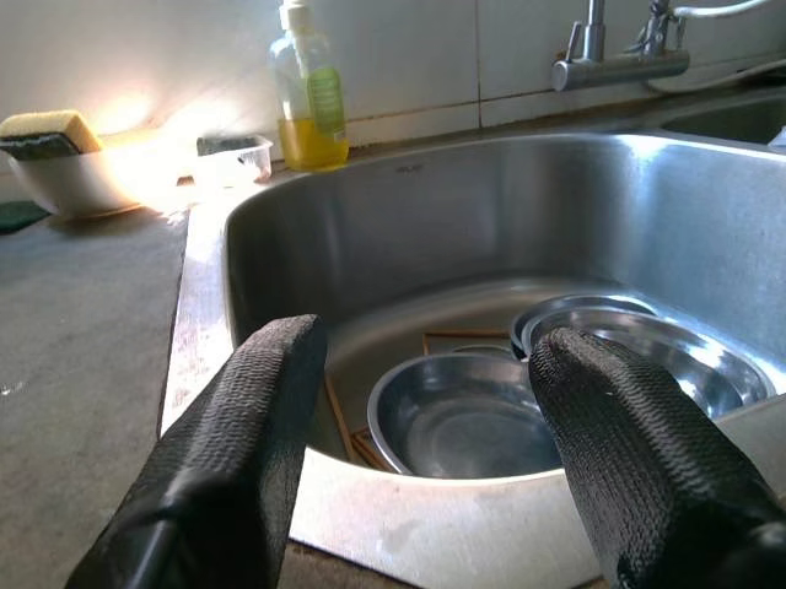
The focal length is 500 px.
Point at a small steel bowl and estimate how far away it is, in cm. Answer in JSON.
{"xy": [451, 416], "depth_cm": 38.9}
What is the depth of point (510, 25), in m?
0.60
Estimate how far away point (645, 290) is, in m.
0.55
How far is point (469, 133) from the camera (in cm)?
61.1
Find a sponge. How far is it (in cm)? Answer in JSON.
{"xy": [33, 135], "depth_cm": 38.9}
